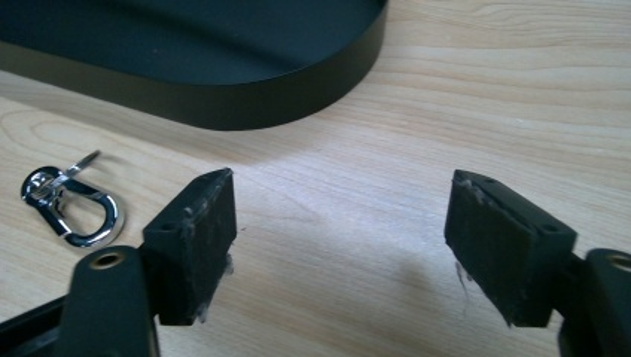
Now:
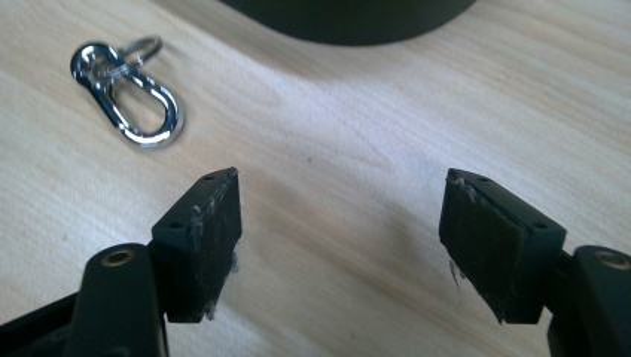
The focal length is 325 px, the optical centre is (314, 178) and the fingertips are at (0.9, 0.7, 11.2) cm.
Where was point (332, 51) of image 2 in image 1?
[254, 133]
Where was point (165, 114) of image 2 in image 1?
[105, 214]
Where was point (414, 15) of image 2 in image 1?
[319, 91]
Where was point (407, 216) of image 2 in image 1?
[344, 262]
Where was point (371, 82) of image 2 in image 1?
[291, 151]
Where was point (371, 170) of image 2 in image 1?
[302, 226]
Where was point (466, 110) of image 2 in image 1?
[380, 156]
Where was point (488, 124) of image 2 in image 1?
[402, 163]
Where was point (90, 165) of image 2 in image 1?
[34, 278]
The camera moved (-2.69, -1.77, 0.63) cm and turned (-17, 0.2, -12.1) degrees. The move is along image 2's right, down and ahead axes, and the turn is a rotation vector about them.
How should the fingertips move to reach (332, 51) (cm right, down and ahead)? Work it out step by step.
Same point in image 1: (254, 133)
Lens distortion: small
Without the rotation = (254, 133) rotated by (17, -0.2, 12.1) degrees = (270, 14)
Disparity in x = 270 − 332 = -62 px
Pixels from centre = 270 − 314 = -44 px
Depth = (focal length × move right − pixels from centre × move ahead) / disparity = (325 × (-2.69) − (-44) × 0.63) / (-62) = (-874.25 − (-27.72)) / (-62) = -846.53 / (-62) = 13.7 cm
Right of the camera = (x − centre x) × depth / focal length = (332 − 314) × 13.7 / 325 = 0.8 cm
Down from the camera = (y − centre y) × depth / focal length = (51 − 178) × 13.7 / 325 = -5.4 cm
From the fingertips = (right, down, depth) − fingertips = (0.8, -5.4, 13.7) − (0.9, 0.7, 11.2) = (-0.1, -6.1, 2.5) cm
If I closed now, would that point be between the fingertips? no
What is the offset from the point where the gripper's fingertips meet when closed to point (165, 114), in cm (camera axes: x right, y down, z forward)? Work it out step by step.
Same point in image 1: (105, 214)
Lens distortion: small
Without the rotation = (105, 214) rotated by (17, -0.2, 12.1) degrees = (104, 71)
Disparity in x = 104 − 165 = -61 px
Pixels from centre = 104 − 314 = -210 px
Depth = (focal length × move right − pixels from centre × move ahead) / disparity = (325 × (-2.69) − (-210) × 0.63) / (-61) = (-874.25 − (-132.3)) / (-61) = -741.95 / (-61) = 12.2 cm
Right of the camera = (x − centre x) × depth / focal length = (165 − 314) × 12.2 / 325 = -5.6 cm
Down from the camera = (y − centre y) × depth / focal length = (114 − 178) × 12.2 / 325 = -2.4 cm
From the fingertips = (right, down, depth) − fingertips = (-5.6, -2.4, 12.2) − (0.9, 0.7, 11.2) = (-6.5, -3.1, 1.0) cm
If I closed now, would that point be between the fingertips? no
